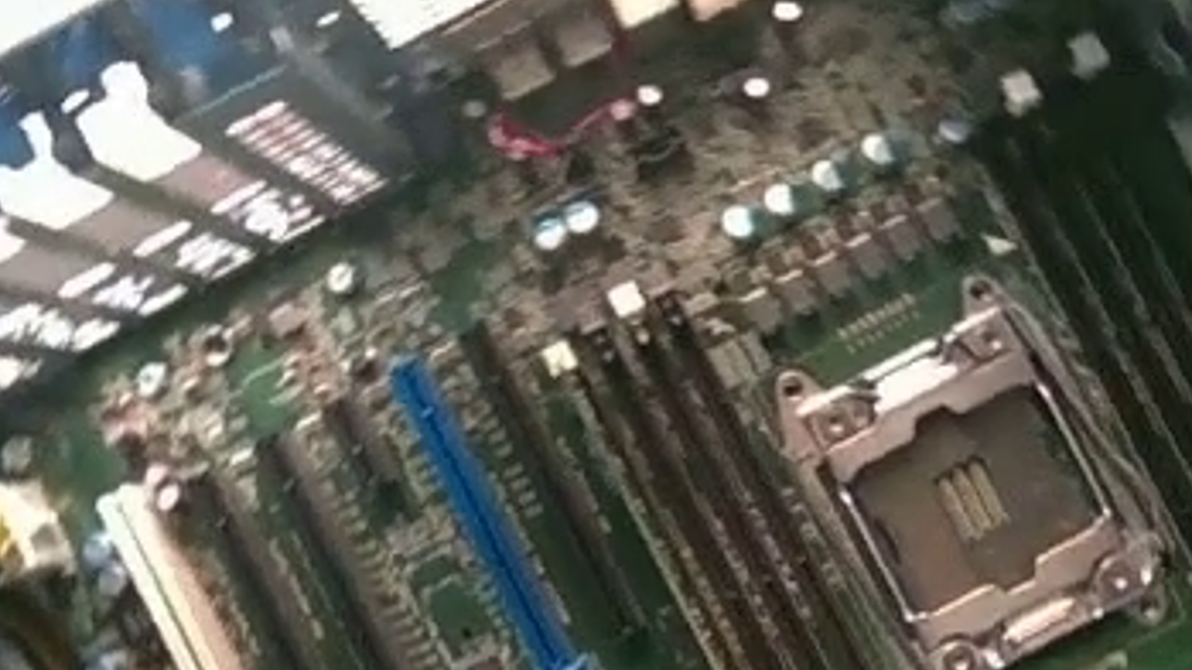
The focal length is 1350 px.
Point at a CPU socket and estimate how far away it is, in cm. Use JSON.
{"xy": [988, 504], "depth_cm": 35.3}
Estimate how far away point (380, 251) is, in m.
0.361
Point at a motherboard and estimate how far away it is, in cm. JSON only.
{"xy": [783, 480], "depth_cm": 35.4}
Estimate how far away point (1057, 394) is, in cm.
35.0
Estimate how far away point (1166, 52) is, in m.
0.335
